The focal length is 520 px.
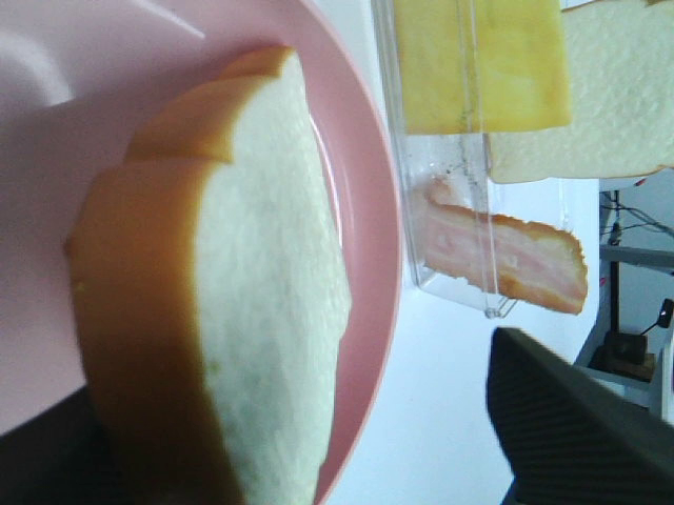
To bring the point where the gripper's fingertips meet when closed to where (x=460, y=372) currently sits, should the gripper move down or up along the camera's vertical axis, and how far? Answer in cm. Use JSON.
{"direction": "down", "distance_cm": 6.8}

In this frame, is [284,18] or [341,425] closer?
[284,18]

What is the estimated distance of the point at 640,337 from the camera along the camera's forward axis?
336.8 cm

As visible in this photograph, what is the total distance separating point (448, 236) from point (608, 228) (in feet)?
10.098

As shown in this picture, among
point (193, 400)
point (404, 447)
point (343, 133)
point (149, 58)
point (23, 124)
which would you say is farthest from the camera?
point (404, 447)

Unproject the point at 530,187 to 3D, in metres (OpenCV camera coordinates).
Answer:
(0.139, -0.030, 0.372)

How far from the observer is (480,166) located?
0.244 metres

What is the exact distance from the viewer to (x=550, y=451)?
0.092 m

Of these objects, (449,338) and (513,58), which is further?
(449,338)

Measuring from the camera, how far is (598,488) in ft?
0.250

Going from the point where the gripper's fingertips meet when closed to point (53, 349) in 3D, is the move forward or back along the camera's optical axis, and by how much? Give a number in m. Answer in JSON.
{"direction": "forward", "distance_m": 0.025}

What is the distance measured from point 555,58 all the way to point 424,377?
0.658ft

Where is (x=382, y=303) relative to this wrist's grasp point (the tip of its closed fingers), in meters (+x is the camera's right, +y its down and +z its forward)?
(0.021, 0.001, 0.106)

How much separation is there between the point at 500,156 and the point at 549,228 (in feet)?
0.402

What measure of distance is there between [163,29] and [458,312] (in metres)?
0.266

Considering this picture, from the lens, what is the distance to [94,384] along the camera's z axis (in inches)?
2.57

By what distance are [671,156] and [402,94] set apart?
15.9 cm

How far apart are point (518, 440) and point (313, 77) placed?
0.138 meters

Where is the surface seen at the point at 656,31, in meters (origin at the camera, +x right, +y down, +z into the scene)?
(0.168, -0.104, 0.274)

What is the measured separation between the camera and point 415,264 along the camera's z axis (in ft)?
0.974

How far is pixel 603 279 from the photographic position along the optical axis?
320.7cm

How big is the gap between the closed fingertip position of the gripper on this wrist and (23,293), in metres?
0.085

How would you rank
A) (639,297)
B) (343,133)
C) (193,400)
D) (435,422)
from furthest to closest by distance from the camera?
(639,297) > (435,422) > (343,133) > (193,400)

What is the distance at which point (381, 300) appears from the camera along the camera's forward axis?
0.744ft

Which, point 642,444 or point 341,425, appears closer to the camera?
point 642,444

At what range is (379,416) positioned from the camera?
288 mm

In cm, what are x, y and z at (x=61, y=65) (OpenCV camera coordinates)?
(-7.2, -4.3, 13.9)
